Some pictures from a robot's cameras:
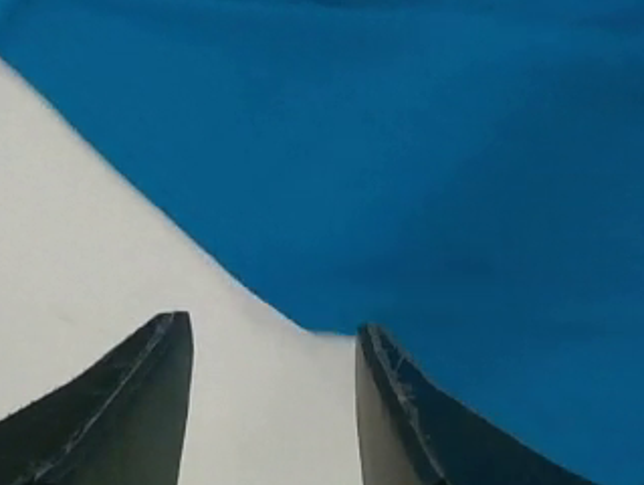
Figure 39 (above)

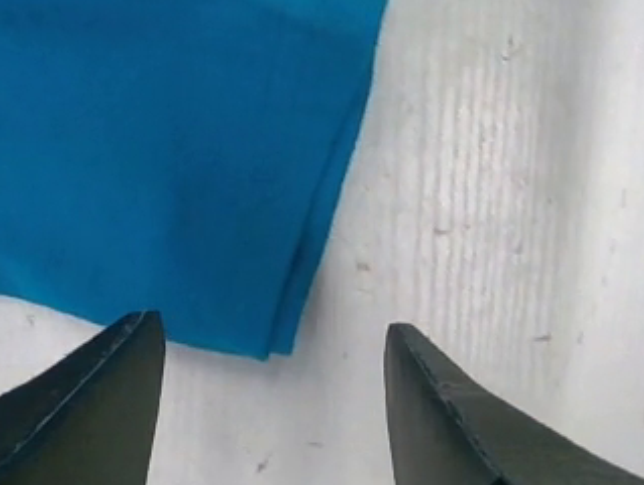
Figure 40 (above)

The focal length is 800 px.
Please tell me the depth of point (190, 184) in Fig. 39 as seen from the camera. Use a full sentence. The distance between the lens and point (190, 184) in Fig. 39 is 0.344 meters.
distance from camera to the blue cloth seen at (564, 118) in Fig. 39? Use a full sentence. From the lens, the blue cloth seen at (564, 118) in Fig. 39 is about 0.312 meters away.
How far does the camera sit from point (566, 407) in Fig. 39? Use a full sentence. From where the picture was taken, point (566, 407) in Fig. 39 is about 0.323 meters away.
